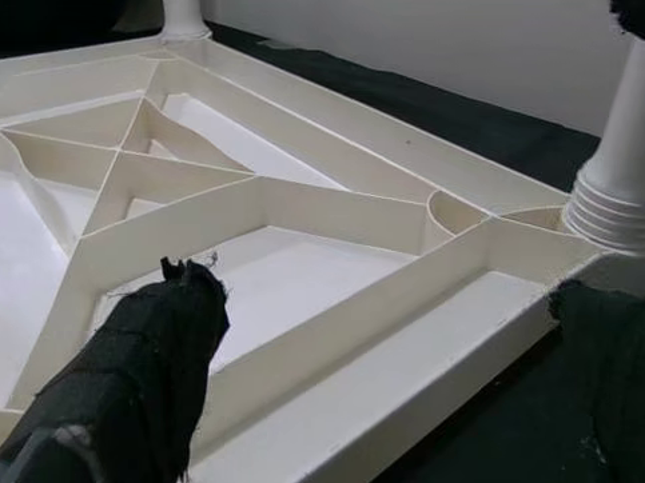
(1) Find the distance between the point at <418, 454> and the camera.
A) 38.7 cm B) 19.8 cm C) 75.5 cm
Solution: B)
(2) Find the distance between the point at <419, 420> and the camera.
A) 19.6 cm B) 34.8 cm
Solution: A)
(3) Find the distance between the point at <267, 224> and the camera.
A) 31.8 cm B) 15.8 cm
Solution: A)
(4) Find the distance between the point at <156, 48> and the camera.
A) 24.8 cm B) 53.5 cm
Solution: B)
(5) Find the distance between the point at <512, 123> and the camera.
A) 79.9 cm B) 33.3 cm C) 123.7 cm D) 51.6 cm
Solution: D)
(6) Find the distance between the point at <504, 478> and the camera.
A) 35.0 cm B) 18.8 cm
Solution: B)
